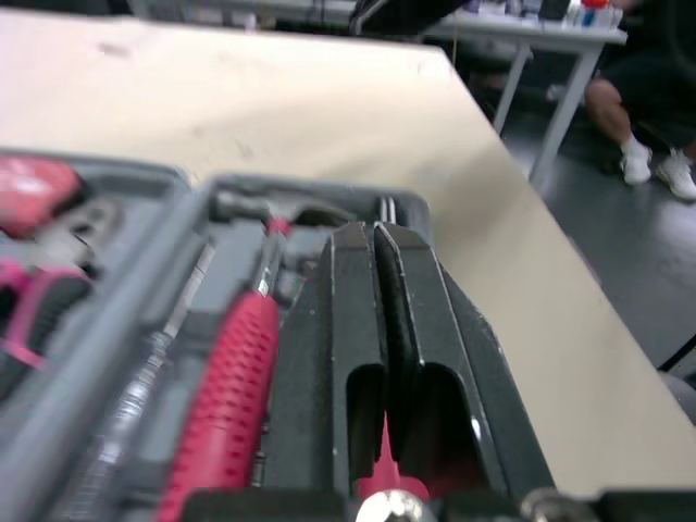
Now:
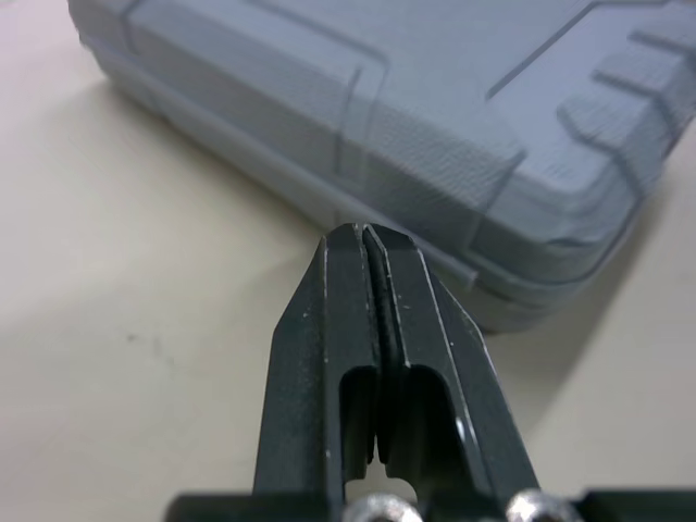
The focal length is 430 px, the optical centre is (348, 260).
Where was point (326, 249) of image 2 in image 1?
on the gripper
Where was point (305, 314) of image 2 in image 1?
on the gripper
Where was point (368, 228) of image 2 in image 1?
on the gripper
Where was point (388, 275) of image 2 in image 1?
on the gripper
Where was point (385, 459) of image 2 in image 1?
on the gripper
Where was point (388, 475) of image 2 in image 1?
on the gripper
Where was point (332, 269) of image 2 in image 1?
on the gripper
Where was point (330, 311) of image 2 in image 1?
on the gripper
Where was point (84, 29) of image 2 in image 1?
out of view
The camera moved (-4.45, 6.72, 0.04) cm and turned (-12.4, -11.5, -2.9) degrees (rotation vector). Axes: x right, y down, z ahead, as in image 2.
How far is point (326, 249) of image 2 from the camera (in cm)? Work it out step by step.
Same point in image 1: it moves with the camera, so can't triangulate
Estimated depth ~ 7.3 cm
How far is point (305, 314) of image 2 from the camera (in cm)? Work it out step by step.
Same point in image 1: it moves with the camera, so can't triangulate
Estimated depth ~ 6.4 cm
